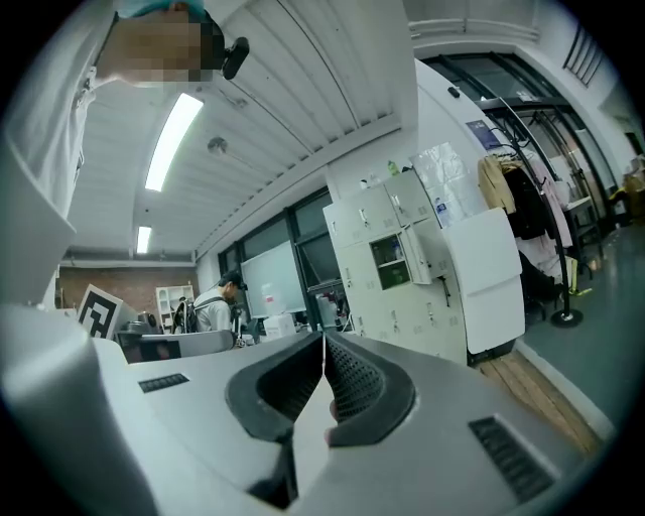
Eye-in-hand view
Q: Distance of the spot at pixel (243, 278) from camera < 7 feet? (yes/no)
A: No
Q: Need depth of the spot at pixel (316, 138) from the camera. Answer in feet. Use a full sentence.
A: From the viewpoint of this photo, the spot at pixel (316, 138) is 5.6 feet away.
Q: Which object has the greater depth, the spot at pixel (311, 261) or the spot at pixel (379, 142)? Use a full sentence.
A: Between the spot at pixel (311, 261) and the spot at pixel (379, 142), the one lying at greater depth is the spot at pixel (311, 261).
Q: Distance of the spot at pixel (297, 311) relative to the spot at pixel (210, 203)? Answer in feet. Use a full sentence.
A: Measured point to point, the spot at pixel (210, 203) and the spot at pixel (297, 311) are 8.1 feet apart.
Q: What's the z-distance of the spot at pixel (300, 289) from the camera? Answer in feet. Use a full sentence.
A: From the lens, the spot at pixel (300, 289) is about 8.0 feet away.
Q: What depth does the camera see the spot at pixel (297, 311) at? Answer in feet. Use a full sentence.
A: The spot at pixel (297, 311) sits 8.3 feet from the camera.
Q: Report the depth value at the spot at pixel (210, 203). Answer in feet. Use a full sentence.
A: The distance between the lens and the spot at pixel (210, 203) is 7.4 feet.
